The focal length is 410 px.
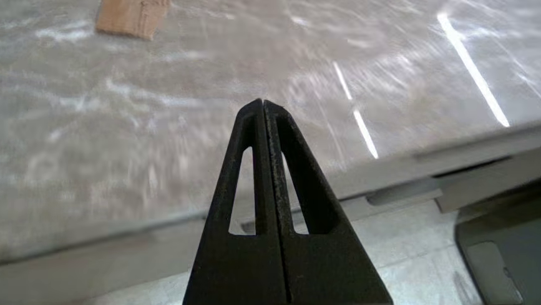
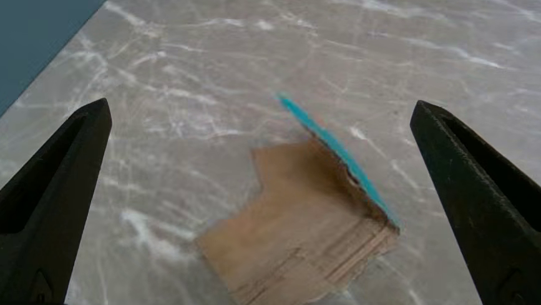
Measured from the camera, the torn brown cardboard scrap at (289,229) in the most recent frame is 18 cm away.
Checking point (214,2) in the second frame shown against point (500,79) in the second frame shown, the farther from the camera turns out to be point (214,2) in the second frame shown.
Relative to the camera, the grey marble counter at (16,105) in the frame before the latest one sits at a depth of 24 cm.
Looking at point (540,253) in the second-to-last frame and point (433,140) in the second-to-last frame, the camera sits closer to point (433,140) in the second-to-last frame.
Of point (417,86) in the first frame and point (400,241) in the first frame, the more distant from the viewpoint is point (400,241) in the first frame.
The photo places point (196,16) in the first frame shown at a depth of 31 cm.
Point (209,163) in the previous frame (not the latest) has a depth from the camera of 26 cm.
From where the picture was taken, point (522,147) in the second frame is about 19 cm away.
